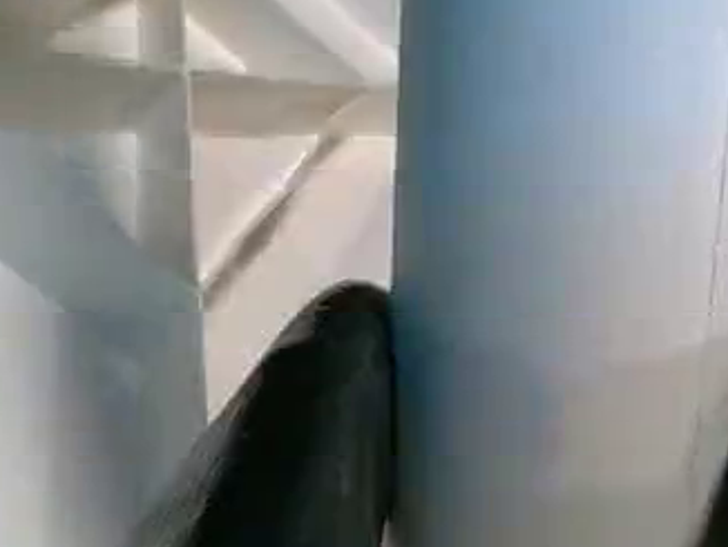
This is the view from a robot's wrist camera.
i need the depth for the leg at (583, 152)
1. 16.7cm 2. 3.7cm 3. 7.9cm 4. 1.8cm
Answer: 3
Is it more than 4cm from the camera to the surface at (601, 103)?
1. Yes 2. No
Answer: 1
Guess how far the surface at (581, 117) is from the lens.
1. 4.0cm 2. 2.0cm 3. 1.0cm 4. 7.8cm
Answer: 4
